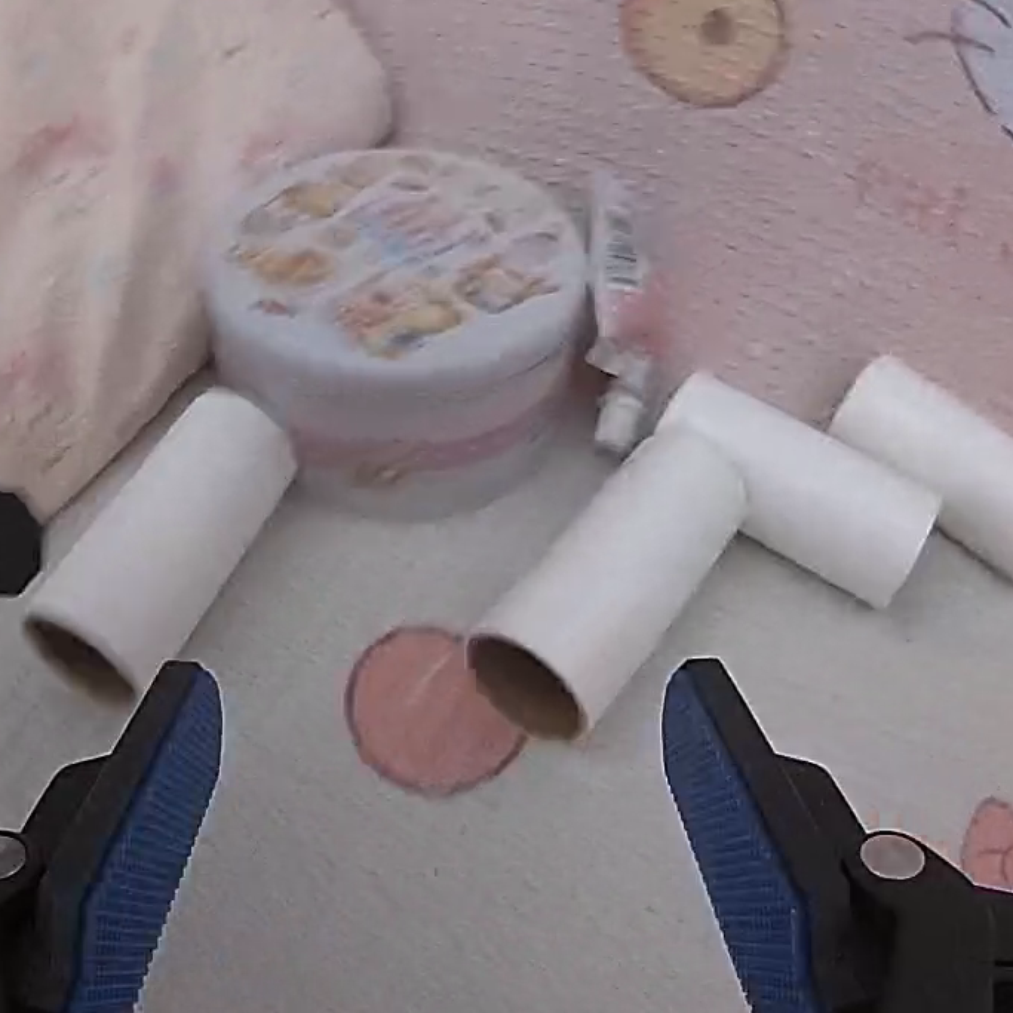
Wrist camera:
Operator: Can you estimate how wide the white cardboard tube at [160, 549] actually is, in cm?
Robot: I'd estimate 4.2cm.
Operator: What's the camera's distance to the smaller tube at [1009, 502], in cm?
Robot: It's about 27.9cm away.
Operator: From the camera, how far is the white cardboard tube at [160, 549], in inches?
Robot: Approximately 10.0in.
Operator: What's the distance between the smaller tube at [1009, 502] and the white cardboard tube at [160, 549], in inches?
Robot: The distance is about 11.2in.
